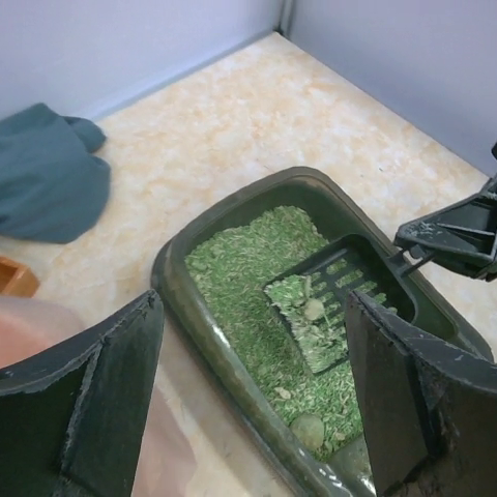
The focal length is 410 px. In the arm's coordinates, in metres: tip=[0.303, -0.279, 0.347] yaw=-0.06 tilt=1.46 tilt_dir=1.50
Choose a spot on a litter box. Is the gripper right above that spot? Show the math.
Litter box: pixel (304, 188)
Where the gripper would land: (231, 441)
Error right in the image ~ 0.077 m
Error up in the image ~ 0.271 m
Image right, in the arm's axes = (cos(yaw), sin(yaw)) = (cos(-0.06), sin(-0.06)) = (0.998, -0.060)
Image up, in the arm's axes = (-sin(yaw), cos(yaw)) = (0.060, 0.998)
Move = error right * image right + error up * image up = 0.077 * (0.998, -0.060) + 0.271 * (0.060, 0.998) = (0.093, 0.266) m
New position = tip + move = (0.303, -0.279) + (0.093, 0.266) = (0.396, -0.013) m
Distance to move = sqrt(0.093**2 + 0.266**2) = 0.282 m
Lined up (within 0.02 m)? 0.282 >= 0.02, so no
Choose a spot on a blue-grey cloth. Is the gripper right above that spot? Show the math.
Blue-grey cloth: pixel (24, 178)
Where the gripper would land: (231, 441)
Error right in the image ~ -0.252 m
Error up in the image ~ 0.254 m
Image right, in the arm's axes = (cos(yaw), sin(yaw)) = (cos(-0.06), sin(-0.06)) = (0.998, -0.060)
Image up, in the arm's axes = (-sin(yaw), cos(yaw)) = (0.060, 0.998)
Move = error right * image right + error up * image up = -0.252 * (0.998, -0.060) + 0.254 * (0.060, 0.998) = (-0.236, 0.269) m
New position = tip + move = (0.303, -0.279) + (-0.236, 0.269) = (0.067, -0.010) m
Distance to move = sqrt((-0.236)**2 + 0.269**2) = 0.358 m
Lined up (within 0.02 m)? 0.358 >= 0.02, so no
